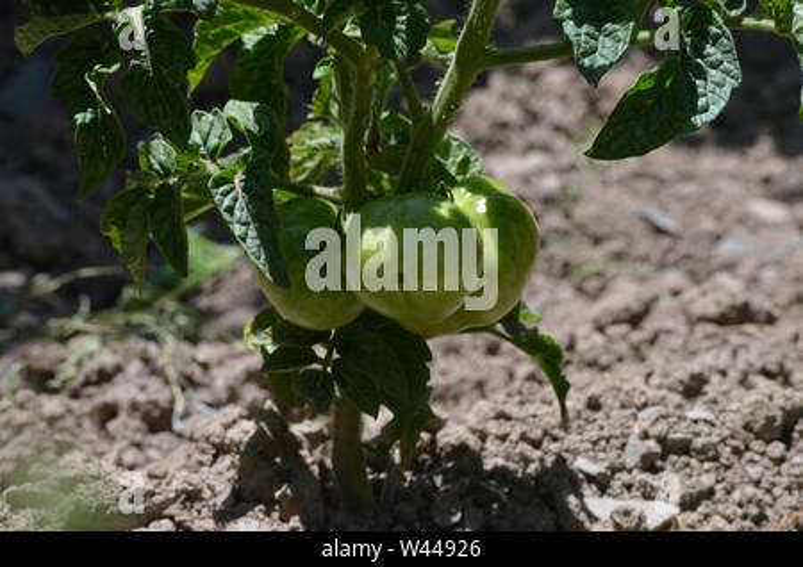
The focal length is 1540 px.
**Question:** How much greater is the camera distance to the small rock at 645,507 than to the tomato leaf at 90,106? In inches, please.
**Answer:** Approx. 6.0 inches.

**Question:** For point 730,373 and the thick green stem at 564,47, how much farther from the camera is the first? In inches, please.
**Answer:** Approx. 9.1 inches.

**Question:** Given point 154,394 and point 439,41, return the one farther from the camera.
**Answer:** Point 154,394.

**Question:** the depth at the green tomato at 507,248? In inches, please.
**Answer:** Approx. 26.4 inches.

